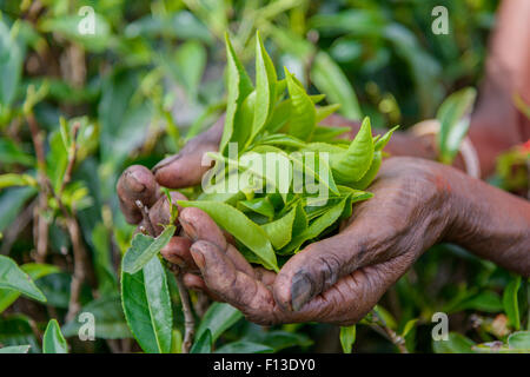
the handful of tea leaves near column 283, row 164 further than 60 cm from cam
No.

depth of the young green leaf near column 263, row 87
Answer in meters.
It's 0.531 m away.

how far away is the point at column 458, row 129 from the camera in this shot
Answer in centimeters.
About 71.9 cm from the camera.

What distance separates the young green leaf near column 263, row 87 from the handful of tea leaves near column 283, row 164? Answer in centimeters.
Just about 6.0 cm.

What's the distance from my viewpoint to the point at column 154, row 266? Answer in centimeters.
Around 54.0 cm.

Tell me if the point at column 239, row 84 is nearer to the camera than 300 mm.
No.

